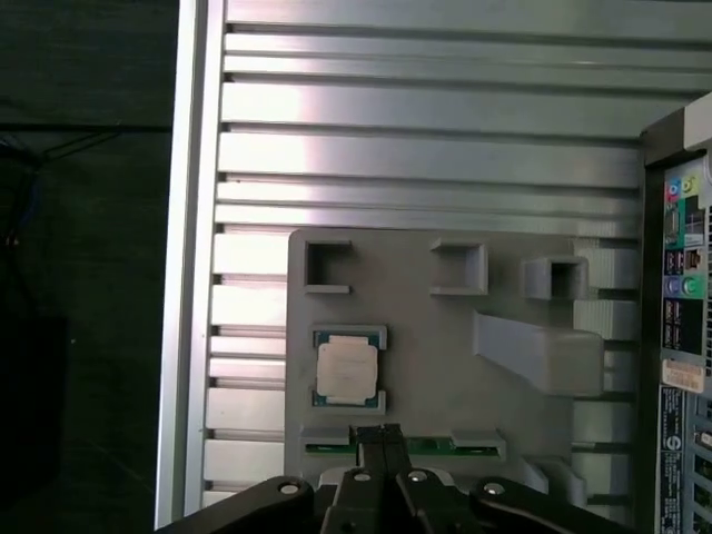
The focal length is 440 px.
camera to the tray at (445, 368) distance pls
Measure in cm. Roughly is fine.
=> 33 cm.
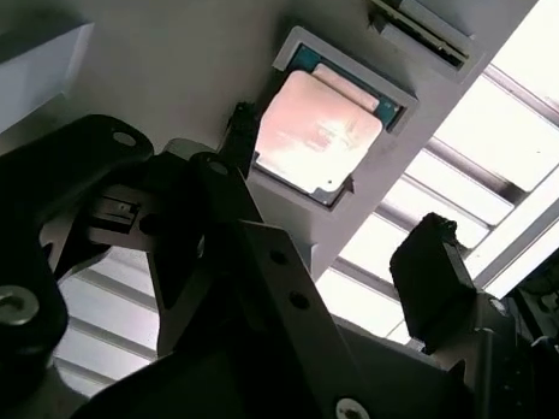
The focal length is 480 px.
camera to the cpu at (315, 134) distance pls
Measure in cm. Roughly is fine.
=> 19 cm.
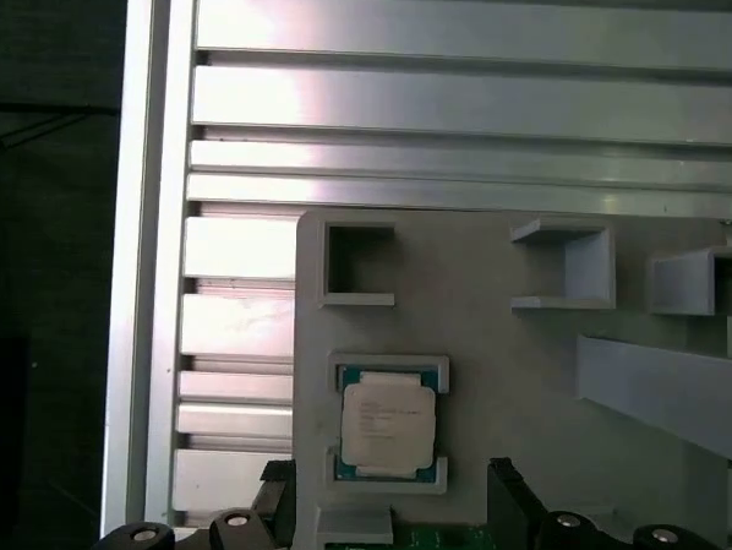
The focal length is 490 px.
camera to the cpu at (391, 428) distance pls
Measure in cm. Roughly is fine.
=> 22 cm.
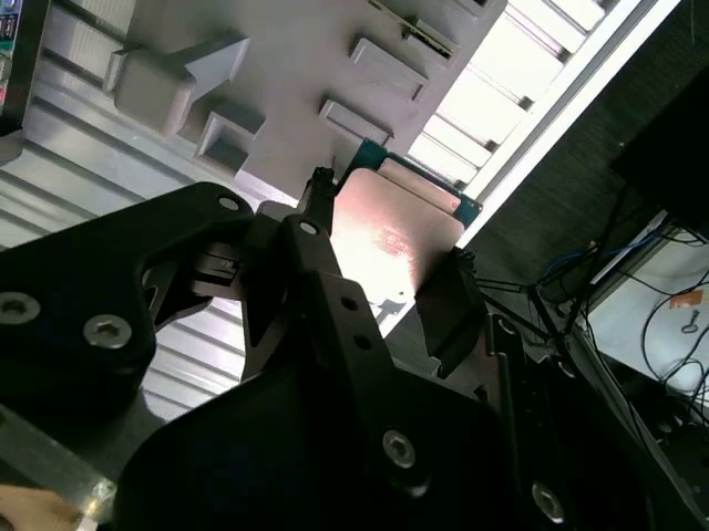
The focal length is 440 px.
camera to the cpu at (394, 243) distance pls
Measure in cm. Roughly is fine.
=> 14 cm.
